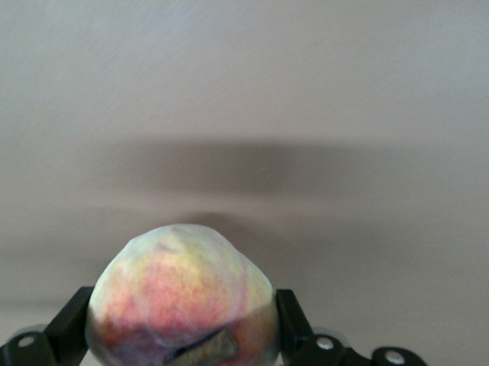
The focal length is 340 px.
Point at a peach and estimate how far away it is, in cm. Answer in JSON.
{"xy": [178, 285], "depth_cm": 11.6}
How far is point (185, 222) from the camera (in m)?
0.201
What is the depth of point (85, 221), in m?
0.199
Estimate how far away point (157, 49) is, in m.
0.178
